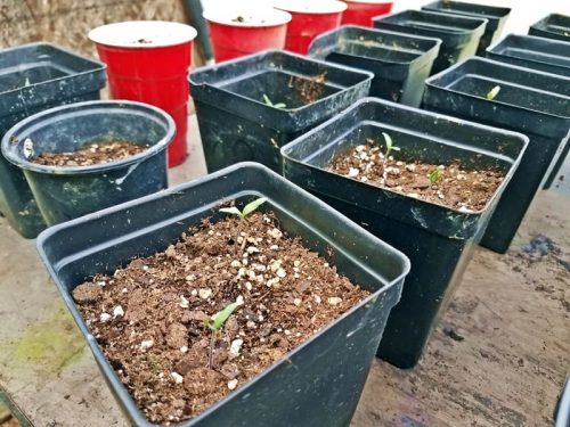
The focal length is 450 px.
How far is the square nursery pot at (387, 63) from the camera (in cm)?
44.8
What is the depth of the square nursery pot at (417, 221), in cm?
26.3
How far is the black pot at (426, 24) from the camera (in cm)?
51.6
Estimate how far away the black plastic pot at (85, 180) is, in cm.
29.8
